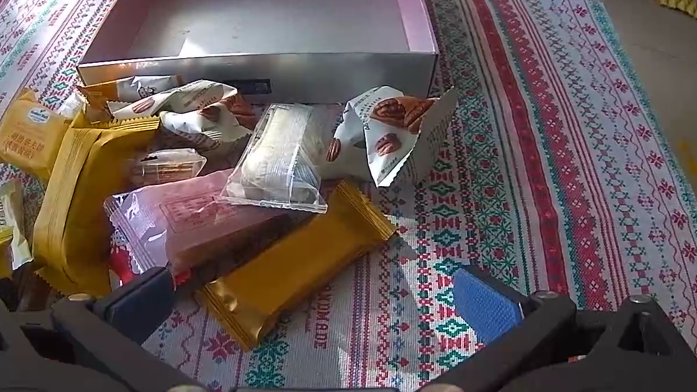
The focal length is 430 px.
If a hook dragged the pink packet located at (179, 224) horizontally until it reached the nearer side edge of the picture, would it move left or right? Answer: left
If a gradient fades the image to black at its top edge, which of the gold-brown bar packet located at (247, 300) or the white pecan packet located at (389, 134) would be dimmed more? Answer: the white pecan packet
To centre the pink packet located at (179, 224) in the shot, which way should the camera pan, left or right? Answer: left
To slide the white pecan packet located at (389, 134) toward the gold-brown bar packet located at (247, 300), which way do I push it, left or right, from the camera's view? Answer: left
In a horizontally flipped copy of this photo, which side would the gold-brown bar packet located at (247, 300) be on compared with the white pecan packet located at (389, 134), right or left? Answer: right
